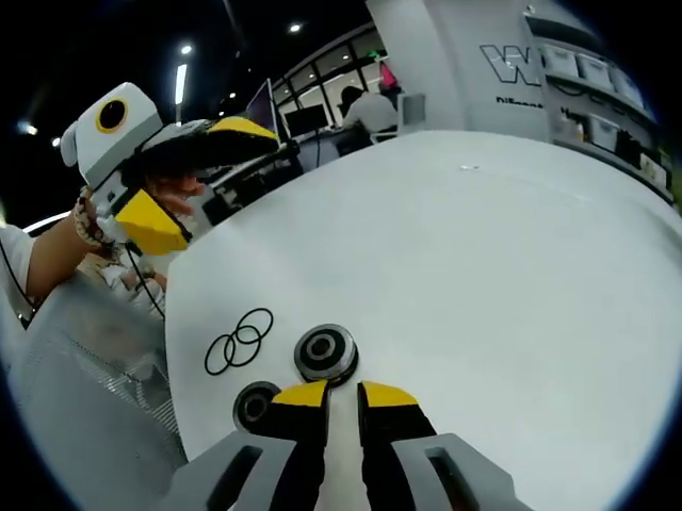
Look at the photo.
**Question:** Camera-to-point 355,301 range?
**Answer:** 19.1 cm.

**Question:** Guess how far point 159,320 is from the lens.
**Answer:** 26.3 cm.

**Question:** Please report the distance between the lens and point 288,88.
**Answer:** 342.6 cm.

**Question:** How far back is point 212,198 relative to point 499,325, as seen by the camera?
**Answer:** 299.4 cm.

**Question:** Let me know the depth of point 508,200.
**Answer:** 24.8 cm.

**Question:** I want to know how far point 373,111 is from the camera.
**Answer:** 160.6 cm.

